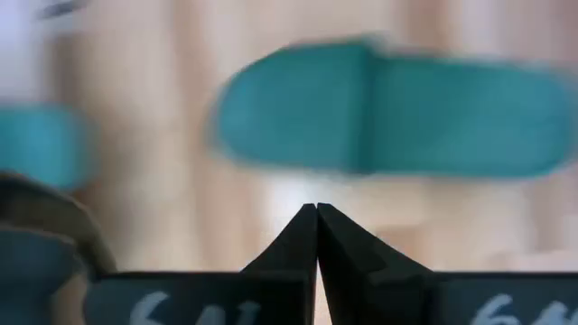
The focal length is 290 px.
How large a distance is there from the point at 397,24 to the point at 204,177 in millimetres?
210

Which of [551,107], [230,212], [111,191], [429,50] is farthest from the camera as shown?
[111,191]

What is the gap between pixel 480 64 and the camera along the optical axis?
0.649 feet

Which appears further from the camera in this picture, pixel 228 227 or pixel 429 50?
pixel 228 227

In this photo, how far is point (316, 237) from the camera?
0.257 feet

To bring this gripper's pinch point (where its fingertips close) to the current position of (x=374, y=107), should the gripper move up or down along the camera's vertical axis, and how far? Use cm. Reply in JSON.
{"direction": "up", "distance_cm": 6.1}

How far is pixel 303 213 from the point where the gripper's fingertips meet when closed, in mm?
18

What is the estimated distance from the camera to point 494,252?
21.3cm

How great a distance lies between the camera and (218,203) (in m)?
0.270

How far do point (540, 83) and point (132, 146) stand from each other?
0.343 meters

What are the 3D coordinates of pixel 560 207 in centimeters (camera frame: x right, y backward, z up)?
(18.8, -20.2, -2.9)

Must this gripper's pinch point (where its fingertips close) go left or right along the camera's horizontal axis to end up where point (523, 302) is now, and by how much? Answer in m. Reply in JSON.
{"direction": "right", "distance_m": 0.019}

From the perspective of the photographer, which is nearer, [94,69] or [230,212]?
[230,212]

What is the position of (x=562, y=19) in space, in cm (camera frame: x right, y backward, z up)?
(18.8, -20.2, 10.2)

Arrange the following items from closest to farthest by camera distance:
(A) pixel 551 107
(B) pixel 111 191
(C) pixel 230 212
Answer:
(A) pixel 551 107, (C) pixel 230 212, (B) pixel 111 191

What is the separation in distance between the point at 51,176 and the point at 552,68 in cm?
39.7

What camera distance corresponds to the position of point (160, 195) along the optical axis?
286mm

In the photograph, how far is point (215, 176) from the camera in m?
0.270

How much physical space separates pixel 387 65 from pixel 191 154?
18.8cm

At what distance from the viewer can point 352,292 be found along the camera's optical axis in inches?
2.52

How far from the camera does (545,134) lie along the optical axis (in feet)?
0.608

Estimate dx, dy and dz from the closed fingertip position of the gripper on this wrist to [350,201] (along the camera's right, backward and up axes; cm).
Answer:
(3.9, -13.0, -1.0)

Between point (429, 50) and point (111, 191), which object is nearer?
point (429, 50)

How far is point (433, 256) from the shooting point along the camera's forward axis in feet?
0.732

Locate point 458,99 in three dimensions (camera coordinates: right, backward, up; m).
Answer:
(0.114, -0.198, 0.045)

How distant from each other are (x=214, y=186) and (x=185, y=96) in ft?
0.299

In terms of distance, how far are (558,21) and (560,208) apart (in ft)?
0.428
